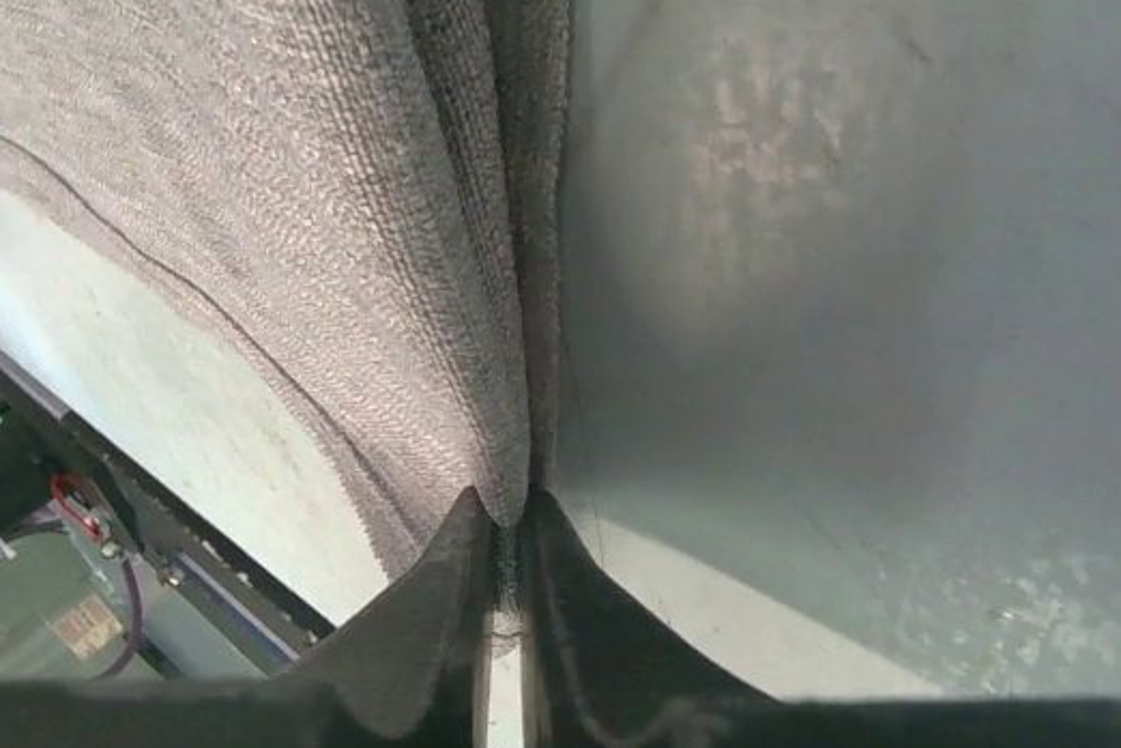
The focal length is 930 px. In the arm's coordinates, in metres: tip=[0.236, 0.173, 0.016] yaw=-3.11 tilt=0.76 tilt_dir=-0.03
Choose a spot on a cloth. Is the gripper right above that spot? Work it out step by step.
Cloth: pixel (258, 11)
Going straight down, the gripper lands at: (540, 474)
Gap right in the picture: about -0.026 m
Gap up in the picture: about 0.077 m
Picture right, in the arm's axes = (cos(yaw), sin(yaw)) = (cos(-3.11), sin(-3.11)) = (-1.000, -0.032)
Picture up, in the arm's axes = (-sin(yaw), cos(yaw)) = (0.032, -1.000)
Move = gap right * picture right + gap up * picture up = -0.026 * (-1.000, -0.032) + 0.077 * (0.032, -1.000) = (0.028, -0.076) m
New position = tip + move = (0.236, 0.173) + (0.028, -0.076) = (0.264, 0.097) m
Length of the move = sqrt(0.028^2 + (-0.076)^2) = 0.081 m
Lined up (within 0.02 m)? 0.081 >= 0.02, so no
